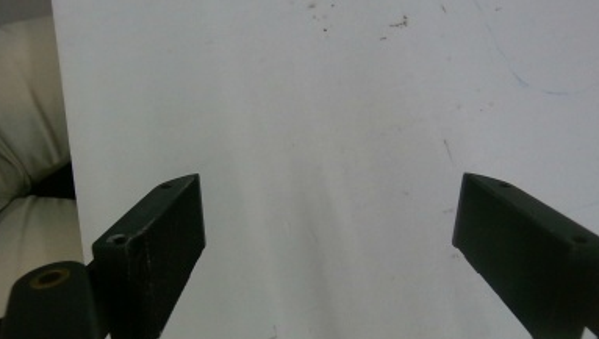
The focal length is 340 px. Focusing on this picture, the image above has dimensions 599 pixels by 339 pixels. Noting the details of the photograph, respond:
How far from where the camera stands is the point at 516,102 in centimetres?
22.3

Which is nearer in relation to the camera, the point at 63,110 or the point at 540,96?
the point at 540,96

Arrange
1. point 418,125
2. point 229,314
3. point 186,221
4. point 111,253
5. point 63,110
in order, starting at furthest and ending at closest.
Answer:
point 63,110
point 418,125
point 229,314
point 186,221
point 111,253

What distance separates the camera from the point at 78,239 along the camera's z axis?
1.147 feet

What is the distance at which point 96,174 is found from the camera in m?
0.211

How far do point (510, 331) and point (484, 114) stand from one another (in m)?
0.131

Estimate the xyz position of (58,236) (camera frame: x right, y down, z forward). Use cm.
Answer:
(-25.1, 7.0, 34.9)

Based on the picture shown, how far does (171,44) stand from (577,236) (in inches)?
9.49

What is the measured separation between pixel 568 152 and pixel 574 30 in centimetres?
9.0

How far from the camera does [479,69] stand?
22.9 cm

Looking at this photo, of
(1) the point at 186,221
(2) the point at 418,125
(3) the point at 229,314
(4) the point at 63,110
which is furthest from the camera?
(4) the point at 63,110

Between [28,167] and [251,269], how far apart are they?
1.156 ft

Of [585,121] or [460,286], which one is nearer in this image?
[460,286]

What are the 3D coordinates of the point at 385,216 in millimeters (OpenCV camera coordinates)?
(52, 28, 205)

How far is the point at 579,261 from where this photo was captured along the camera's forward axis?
0.065m

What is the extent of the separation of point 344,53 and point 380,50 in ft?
0.081

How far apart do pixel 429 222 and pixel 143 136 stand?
0.187 m

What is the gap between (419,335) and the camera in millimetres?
189

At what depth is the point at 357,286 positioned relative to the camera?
7.69 inches

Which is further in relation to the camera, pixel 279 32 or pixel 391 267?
pixel 279 32

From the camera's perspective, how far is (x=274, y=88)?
0.225m

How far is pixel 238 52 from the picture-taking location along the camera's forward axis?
23.2 centimetres

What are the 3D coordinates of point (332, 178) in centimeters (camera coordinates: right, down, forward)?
(2.0, 0.6, 21.1)
